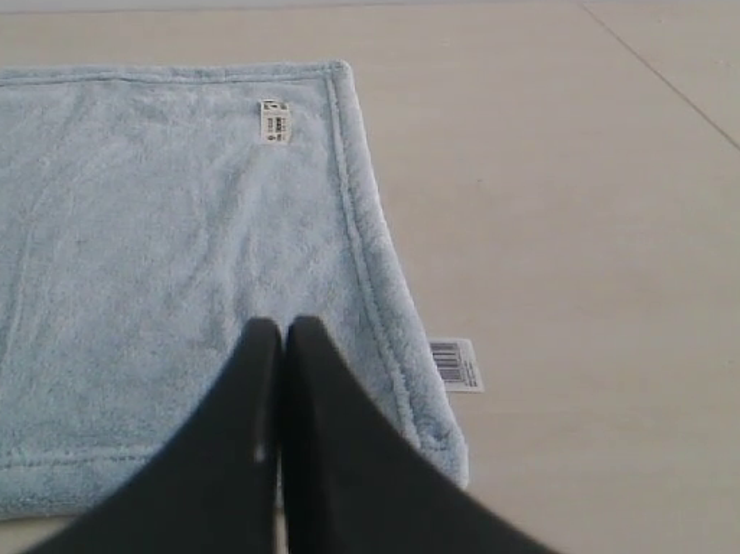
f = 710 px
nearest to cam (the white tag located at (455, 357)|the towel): white tag
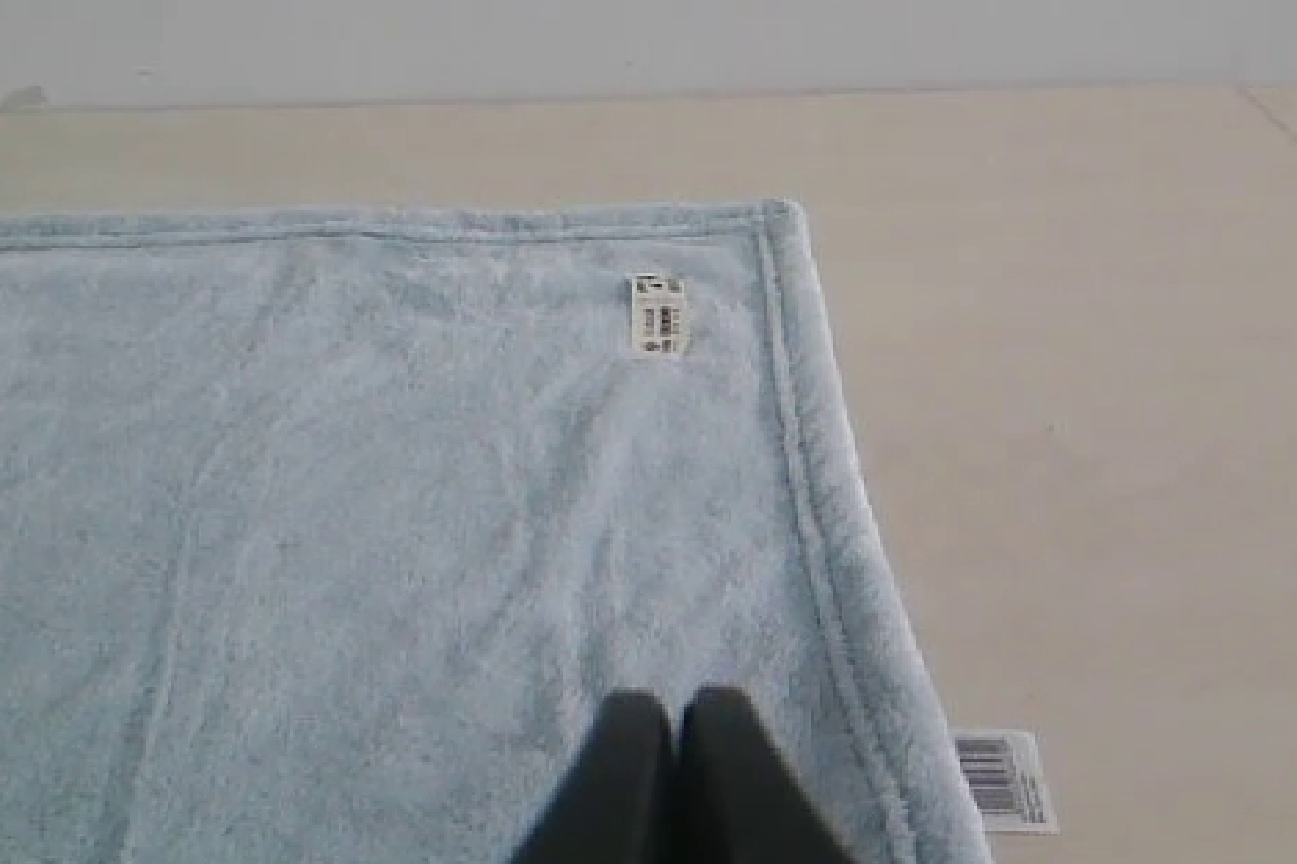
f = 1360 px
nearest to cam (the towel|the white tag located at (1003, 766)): white tag
